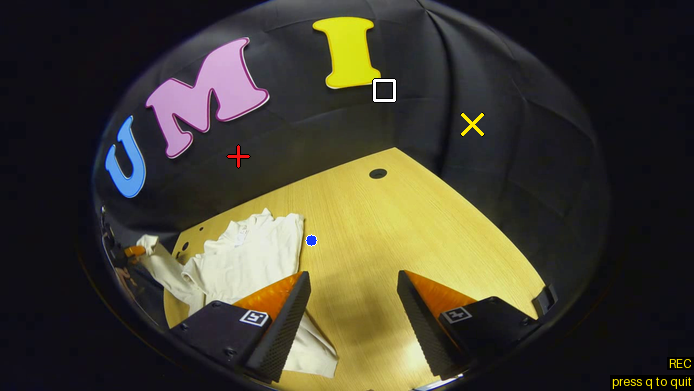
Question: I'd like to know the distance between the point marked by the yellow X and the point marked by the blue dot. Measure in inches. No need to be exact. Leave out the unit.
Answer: 25

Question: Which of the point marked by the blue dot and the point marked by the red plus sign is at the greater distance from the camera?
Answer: point marked by the red plus sign

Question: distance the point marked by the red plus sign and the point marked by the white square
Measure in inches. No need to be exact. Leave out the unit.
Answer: 20

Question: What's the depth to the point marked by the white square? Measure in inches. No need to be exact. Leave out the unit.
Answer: 17

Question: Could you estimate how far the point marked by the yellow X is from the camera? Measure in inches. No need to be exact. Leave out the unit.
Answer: 17

